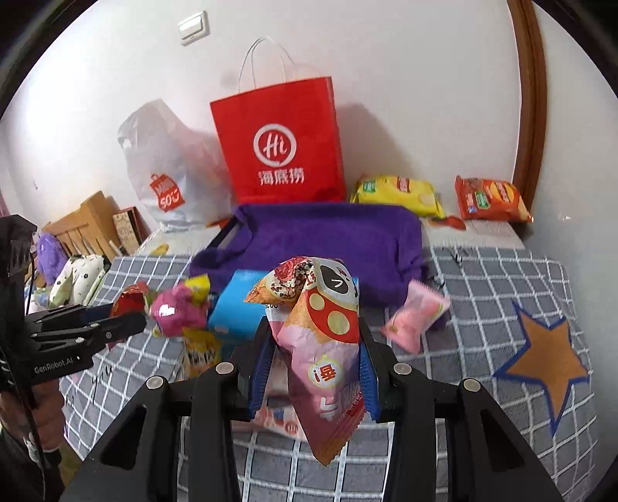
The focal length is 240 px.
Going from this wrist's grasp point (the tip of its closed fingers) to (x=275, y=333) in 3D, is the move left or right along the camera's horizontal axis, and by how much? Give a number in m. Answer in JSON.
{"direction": "left", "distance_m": 0.018}

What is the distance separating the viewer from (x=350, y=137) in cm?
48.2

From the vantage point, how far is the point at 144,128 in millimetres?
324

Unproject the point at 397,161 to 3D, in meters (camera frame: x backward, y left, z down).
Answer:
(-0.495, -0.194, -0.236)

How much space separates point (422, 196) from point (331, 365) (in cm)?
43.9

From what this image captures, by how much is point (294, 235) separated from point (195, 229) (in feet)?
0.867

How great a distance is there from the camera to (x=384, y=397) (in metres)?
0.067

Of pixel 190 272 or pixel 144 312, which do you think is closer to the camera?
pixel 144 312

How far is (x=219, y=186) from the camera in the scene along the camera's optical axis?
485mm

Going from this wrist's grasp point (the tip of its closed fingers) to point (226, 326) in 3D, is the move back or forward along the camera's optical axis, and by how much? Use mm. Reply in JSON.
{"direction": "forward", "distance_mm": 103}

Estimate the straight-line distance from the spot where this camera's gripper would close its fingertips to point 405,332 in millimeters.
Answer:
158

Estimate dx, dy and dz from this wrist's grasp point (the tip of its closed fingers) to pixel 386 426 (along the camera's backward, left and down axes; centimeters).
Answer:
(-5.0, -6.8, 11.9)

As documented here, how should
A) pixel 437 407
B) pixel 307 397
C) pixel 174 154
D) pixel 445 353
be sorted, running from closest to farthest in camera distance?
pixel 437 407 < pixel 307 397 < pixel 445 353 < pixel 174 154

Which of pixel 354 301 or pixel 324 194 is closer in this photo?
pixel 354 301

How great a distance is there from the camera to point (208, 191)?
0.469 m

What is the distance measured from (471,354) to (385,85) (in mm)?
514

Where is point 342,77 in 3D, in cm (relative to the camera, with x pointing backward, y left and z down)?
(-39.3, -6.2, -39.9)

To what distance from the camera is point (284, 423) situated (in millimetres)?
184

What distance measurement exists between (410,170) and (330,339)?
1.733 ft

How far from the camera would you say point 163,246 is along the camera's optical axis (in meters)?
0.481

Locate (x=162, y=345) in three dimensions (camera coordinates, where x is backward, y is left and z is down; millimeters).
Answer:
(-278, 217, 118)

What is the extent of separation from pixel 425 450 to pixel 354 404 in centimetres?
5.8

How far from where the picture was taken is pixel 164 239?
510 millimetres

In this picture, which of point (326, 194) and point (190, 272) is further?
point (326, 194)

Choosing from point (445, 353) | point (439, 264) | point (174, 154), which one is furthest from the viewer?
point (174, 154)

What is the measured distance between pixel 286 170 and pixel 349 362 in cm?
40.9

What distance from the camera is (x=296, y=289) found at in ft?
0.326
